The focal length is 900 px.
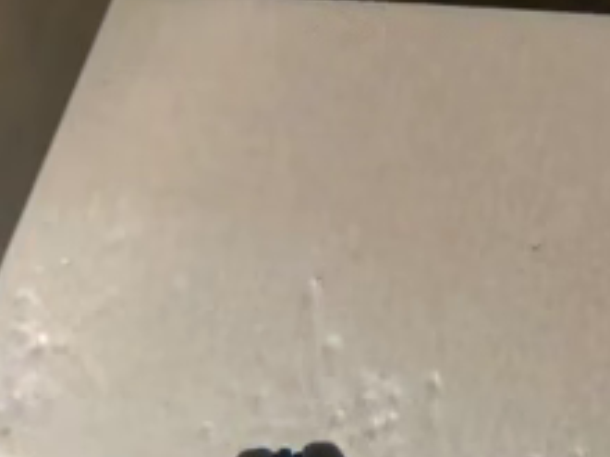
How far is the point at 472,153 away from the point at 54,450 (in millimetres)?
126

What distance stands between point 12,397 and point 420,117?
128mm

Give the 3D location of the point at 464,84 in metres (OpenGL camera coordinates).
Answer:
(0.037, 0.033, -0.207)

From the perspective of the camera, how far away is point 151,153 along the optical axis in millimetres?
243

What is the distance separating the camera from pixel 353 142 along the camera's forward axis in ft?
0.70

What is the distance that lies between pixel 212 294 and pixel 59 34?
225 millimetres

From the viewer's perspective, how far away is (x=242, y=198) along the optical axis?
22.4 centimetres

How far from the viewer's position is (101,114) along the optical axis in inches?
10.04

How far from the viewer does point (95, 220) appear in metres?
0.24

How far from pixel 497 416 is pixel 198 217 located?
0.09 metres

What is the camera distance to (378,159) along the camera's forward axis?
0.21m

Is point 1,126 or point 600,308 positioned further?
point 1,126

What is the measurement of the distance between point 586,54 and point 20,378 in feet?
0.53

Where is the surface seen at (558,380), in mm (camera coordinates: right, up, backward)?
(49, -29, -176)

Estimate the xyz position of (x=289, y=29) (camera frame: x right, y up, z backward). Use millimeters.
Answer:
(-4, 53, -234)

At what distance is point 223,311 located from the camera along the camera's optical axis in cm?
21.8

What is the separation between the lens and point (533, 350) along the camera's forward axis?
0.18 m

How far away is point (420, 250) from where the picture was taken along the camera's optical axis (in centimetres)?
19.8

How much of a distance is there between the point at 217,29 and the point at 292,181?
0.06m
